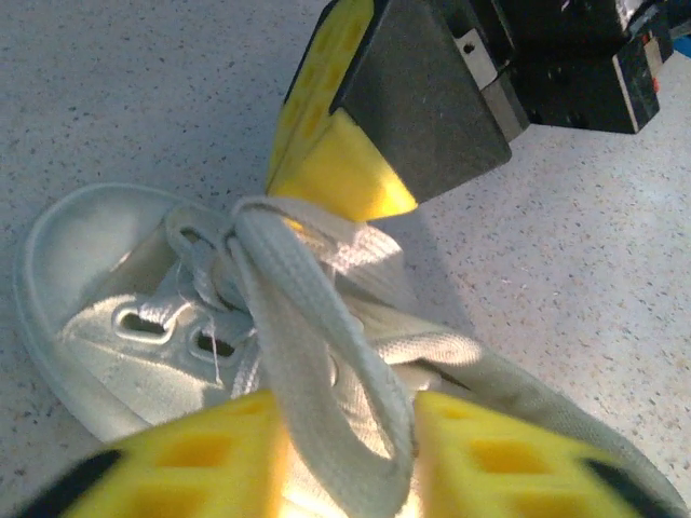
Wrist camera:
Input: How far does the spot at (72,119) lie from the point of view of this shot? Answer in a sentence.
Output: The camera sees the spot at (72,119) at a depth of 24.9 centimetres.
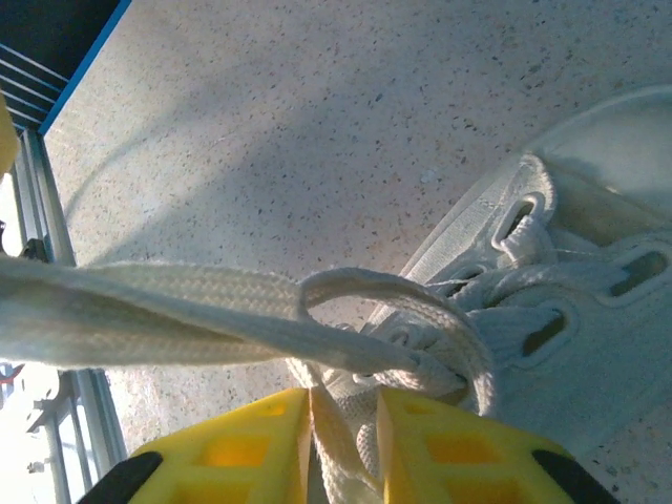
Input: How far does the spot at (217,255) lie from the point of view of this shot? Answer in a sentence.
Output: The camera sees the spot at (217,255) at a depth of 29.1 centimetres.
